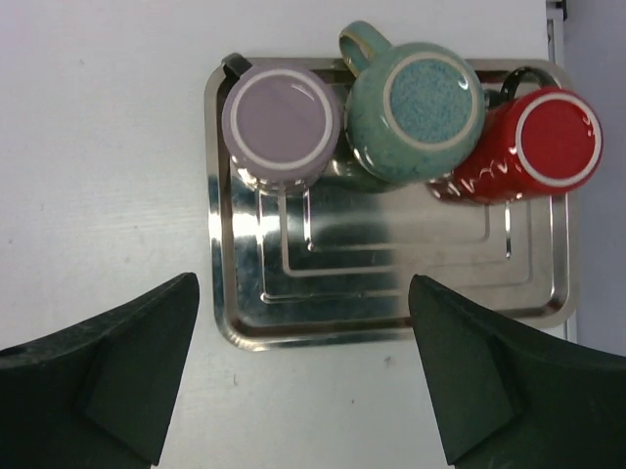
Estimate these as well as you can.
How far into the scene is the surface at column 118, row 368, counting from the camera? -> Maybe 87 millimetres.
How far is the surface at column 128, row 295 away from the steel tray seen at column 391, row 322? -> Roughly 240 millimetres in a straight line.
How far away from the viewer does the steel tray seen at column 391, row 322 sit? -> The camera is 362 millimetres from the steel tray seen at column 391, row 322.
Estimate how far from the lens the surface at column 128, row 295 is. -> The surface at column 128, row 295 sits about 339 millimetres away.
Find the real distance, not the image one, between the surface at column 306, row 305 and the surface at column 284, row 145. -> I'd say 156 millimetres.
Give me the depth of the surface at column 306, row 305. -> Depth: 354 millimetres.
